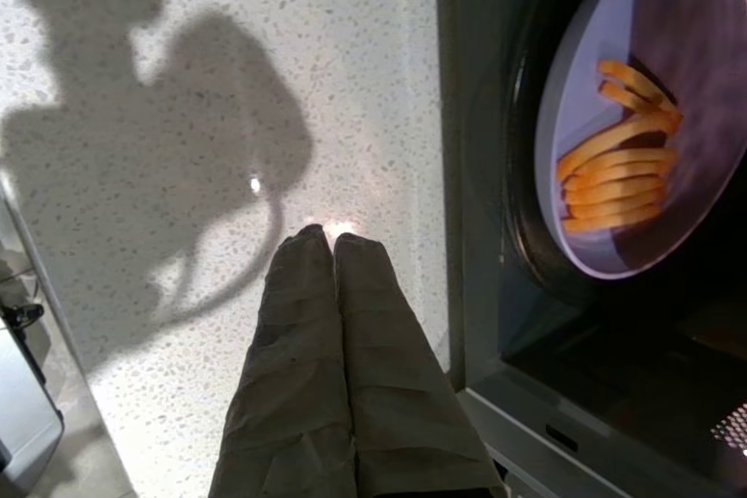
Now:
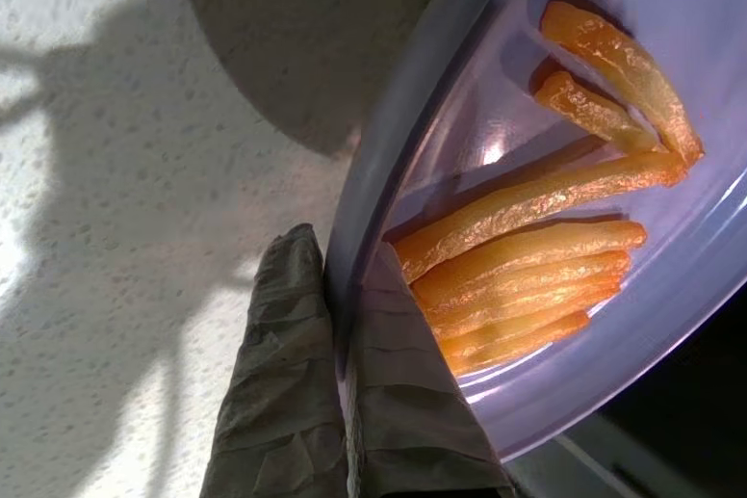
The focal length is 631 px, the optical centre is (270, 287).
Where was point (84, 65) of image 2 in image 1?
[246, 85]
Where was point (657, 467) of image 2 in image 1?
[577, 419]
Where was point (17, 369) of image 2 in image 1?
[142, 291]
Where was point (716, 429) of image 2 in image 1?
[614, 396]
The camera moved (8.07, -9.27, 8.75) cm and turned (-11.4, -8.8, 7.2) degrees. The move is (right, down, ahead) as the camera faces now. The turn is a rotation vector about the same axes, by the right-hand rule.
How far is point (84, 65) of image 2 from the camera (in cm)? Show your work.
Same point in image 1: (246, 85)
Lens distortion: small
With the camera's turn undone = (246, 85) rotated by (11.4, 8.8, -7.2) degrees = (310, -67)
Disparity in x = 310 - 84 = 226 px
Pixels from centre = 310 - 270 = 40 px
Depth = (focal length × move right - pixels from centre × move ahead) / disparity = (631 × 8.07 - 40 × 8.75) / 226 = (5092.17 - 350) / 226 = 4742.17 / 226 = 21.0 cm
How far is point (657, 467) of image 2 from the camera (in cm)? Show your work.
Same point in image 1: (577, 419)
Lens distortion: small
With the camera's turn undone = (577, 419) rotated by (11.4, 8.8, -7.2) degrees = (709, 249)
Disparity in y = 249 - 467 = -218 px
Pixels from centre = 249 - 287 = -38 px
Depth = (focal length × move down - pixels from centre × move ahead) / disparity = (631 × (-9.27) - (-38) × 8.75) / (-218) = (-5849.37 - (-332.5)) / (-218) = -5516.87 / (-218) = 25.3 cm
